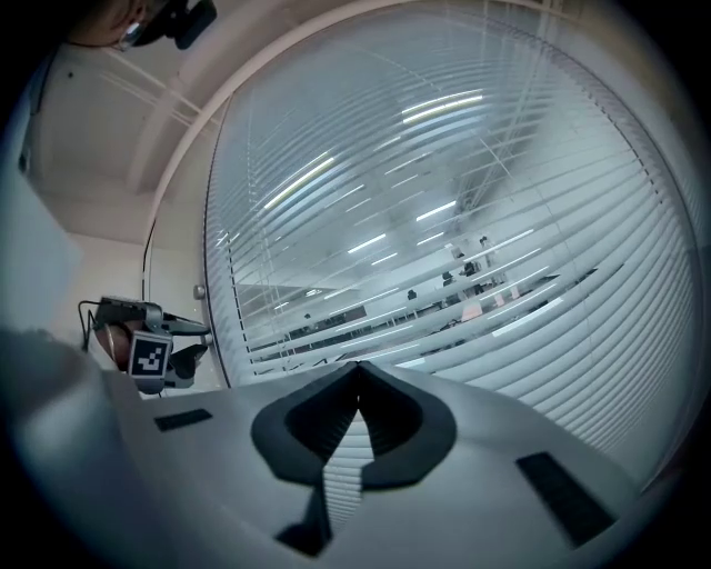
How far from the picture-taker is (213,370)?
25.1 centimetres

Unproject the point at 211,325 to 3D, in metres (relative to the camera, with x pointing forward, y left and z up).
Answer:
(0.260, 0.280, -0.084)

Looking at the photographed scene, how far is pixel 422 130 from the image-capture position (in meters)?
0.157

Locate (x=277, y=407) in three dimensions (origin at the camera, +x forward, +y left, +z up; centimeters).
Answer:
(5.5, 3.2, -5.1)

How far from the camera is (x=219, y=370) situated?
0.811ft

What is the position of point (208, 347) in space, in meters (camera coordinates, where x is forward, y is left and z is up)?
(0.257, 0.295, -0.131)

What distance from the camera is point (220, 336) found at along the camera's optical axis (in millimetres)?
257

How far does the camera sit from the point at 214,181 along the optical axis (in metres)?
0.321

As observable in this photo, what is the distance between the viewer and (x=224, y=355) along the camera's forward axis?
0.250m

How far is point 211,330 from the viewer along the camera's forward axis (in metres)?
0.258

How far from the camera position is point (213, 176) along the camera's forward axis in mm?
329

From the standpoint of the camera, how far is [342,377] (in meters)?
0.086
